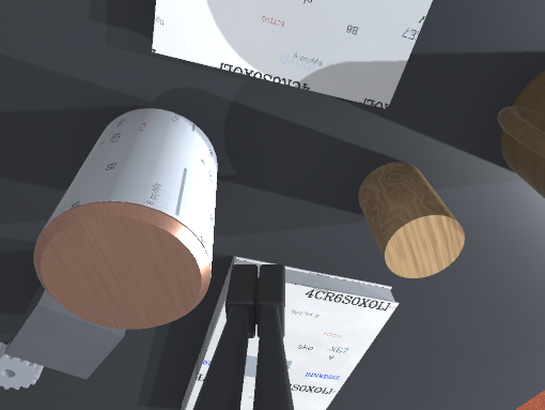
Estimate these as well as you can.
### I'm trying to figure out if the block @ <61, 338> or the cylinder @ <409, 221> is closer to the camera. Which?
The cylinder

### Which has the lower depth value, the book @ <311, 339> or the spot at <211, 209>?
The spot at <211, 209>

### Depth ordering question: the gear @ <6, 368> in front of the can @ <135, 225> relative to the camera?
No

